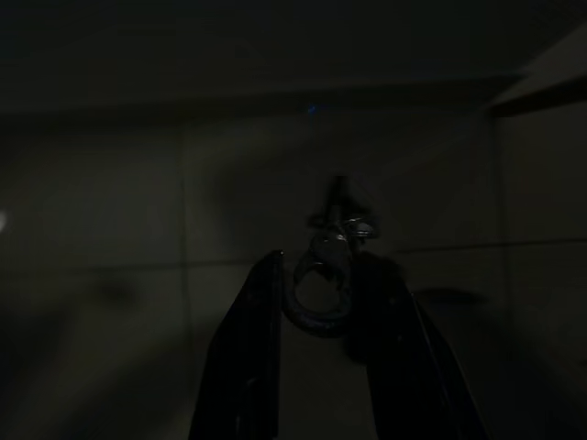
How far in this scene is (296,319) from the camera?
9.3 centimetres

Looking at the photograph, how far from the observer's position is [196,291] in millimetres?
629

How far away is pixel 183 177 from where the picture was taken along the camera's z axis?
65.5cm

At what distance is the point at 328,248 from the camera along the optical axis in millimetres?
105

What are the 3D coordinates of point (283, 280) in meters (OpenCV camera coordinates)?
(-0.003, 0.016, 0.095)

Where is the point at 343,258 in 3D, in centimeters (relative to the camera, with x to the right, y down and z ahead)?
(1.3, 1.1, 10.0)

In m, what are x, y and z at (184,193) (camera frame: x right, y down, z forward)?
(-0.194, -0.045, 0.648)

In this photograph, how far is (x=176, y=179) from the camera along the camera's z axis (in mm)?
656

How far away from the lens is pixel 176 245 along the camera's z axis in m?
0.638

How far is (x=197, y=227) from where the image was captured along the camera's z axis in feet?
2.084

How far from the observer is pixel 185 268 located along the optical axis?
63.3cm

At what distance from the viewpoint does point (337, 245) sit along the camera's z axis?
106mm
